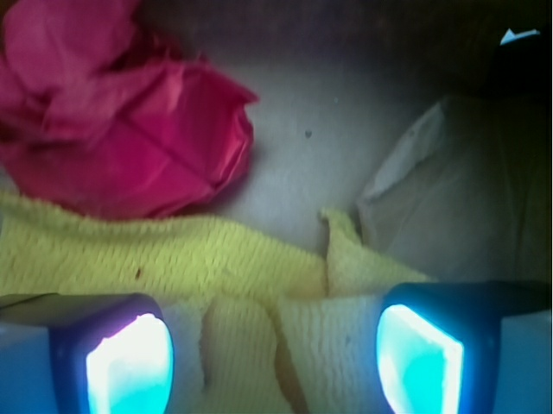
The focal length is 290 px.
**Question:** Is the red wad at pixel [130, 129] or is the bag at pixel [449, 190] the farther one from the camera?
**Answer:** The bag

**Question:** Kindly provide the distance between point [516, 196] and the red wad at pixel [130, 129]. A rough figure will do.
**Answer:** 11 centimeters

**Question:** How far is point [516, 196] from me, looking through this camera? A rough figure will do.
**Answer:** 8 centimeters

